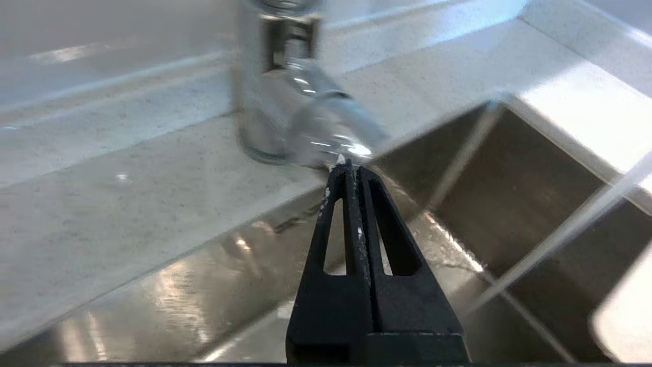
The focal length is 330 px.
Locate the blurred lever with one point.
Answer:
(331,128)

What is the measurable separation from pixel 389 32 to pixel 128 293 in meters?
0.349

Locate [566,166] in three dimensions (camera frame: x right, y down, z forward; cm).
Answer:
(25.3, -2.2, 34.0)

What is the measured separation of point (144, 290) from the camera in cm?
21.5

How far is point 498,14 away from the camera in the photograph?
1.502 ft

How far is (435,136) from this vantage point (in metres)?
0.355

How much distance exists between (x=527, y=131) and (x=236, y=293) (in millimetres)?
351

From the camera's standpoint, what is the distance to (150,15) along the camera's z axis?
205 mm

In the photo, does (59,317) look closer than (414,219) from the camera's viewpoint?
Yes

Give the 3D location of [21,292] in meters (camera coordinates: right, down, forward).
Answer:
(-0.172, 0.059, 0.186)

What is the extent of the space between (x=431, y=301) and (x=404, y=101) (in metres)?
0.297

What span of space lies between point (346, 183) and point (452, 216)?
0.408m

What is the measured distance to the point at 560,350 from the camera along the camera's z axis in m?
0.404

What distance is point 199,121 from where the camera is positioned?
0.270 m

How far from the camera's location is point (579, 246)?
35.2 cm

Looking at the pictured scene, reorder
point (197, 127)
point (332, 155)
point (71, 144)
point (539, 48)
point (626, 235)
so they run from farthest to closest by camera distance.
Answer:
point (539, 48), point (626, 235), point (197, 127), point (71, 144), point (332, 155)

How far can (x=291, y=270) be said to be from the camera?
13.97 inches

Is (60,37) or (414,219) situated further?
(414,219)
